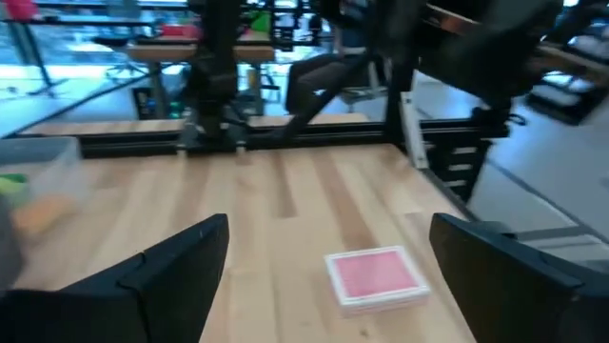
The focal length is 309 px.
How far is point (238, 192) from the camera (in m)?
0.47
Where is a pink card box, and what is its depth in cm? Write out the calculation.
Position in the image: (376, 278)
Opposite edges: (331, 284), (419, 272)
Apparent size = sqrt((419 - 331)^2 + (284 - 272)^2) = 89 px
True size ≈ 9.4 cm
Distance = focal length * true size / apparent size = 309 * 9.4 / 89 = 32.6 cm
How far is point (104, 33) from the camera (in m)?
3.62
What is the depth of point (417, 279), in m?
0.31
